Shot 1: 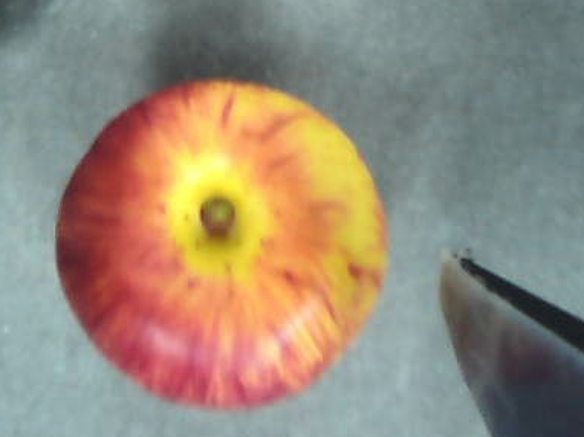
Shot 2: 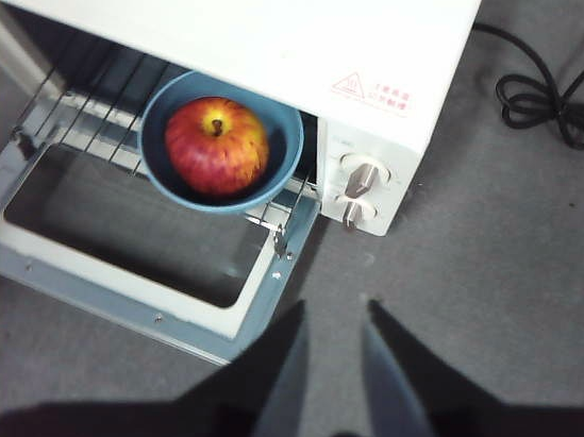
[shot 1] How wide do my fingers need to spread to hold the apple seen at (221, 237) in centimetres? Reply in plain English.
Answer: Just about 7.0 centimetres.
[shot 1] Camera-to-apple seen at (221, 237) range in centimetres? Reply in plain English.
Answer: The apple seen at (221, 237) sits about 14.5 centimetres away.
